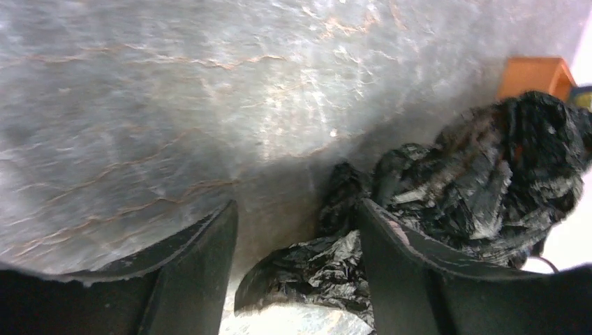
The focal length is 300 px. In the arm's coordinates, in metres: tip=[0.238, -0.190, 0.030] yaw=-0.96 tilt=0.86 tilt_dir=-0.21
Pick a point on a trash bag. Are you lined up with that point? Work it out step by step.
Trash bag: pixel (482, 190)
Spot straight below the gripper: (269, 191)
Gap right in the picture ≈ 0.093 m
Gap up in the picture ≈ -0.002 m
Picture right, in the arm's axes = (cos(yaw), sin(yaw)) = (cos(-0.96), sin(-0.96)) = (0.574, -0.819)
Picture up, in the arm's axes = (-sin(yaw), cos(yaw)) = (0.819, 0.574)
Move = gap right × picture right + gap up × picture up = 0.093 × (0.574, -0.819) + (-0.002) × (0.819, 0.574) = (0.052, -0.077) m
Target = tip + move = (0.238, -0.190) + (0.052, -0.077) = (0.290, -0.267) m
Distance to move = √(0.052² + (-0.077)²) = 0.093 m
Lined up (within 0.02 m)? 0.093 ≥ 0.02, so no
